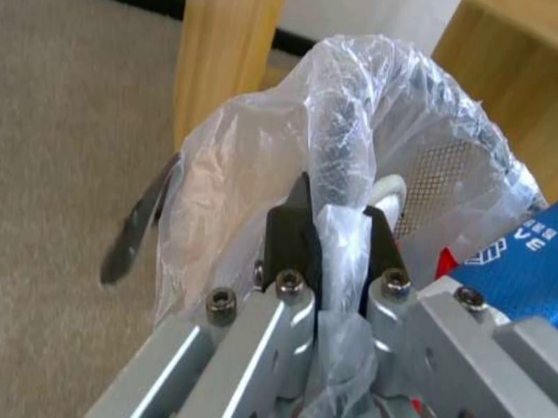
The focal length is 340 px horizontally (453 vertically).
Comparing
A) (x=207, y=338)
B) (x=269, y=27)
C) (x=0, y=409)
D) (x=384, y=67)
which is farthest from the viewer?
(x=0, y=409)

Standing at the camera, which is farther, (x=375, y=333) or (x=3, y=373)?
(x=3, y=373)

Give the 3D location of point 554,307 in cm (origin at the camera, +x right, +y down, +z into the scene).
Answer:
(12.5, 3.4, 14.9)

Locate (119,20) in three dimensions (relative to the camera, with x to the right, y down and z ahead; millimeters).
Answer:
(-357, -318, 762)

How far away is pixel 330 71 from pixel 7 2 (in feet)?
2.684

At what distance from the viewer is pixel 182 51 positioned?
1.971 ft

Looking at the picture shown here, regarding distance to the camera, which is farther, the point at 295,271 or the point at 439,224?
the point at 439,224

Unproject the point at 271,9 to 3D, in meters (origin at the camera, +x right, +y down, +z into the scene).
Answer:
(-0.005, -0.110, 0.246)

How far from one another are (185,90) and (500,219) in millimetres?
460

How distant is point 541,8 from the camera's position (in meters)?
0.304

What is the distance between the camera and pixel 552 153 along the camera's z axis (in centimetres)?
54.6

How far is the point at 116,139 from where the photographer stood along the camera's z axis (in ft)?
1.912

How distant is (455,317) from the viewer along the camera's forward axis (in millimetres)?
80

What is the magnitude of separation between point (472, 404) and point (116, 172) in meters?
0.571

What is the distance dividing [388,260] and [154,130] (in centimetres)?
59.2

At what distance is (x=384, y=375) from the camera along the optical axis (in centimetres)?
9.7

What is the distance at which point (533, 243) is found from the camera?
17.4cm

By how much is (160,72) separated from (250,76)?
0.515 metres

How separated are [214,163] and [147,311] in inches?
13.70

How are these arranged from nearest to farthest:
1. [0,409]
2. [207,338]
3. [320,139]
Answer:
[207,338]
[320,139]
[0,409]

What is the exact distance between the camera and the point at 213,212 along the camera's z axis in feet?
0.520

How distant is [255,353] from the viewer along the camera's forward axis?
7.5cm
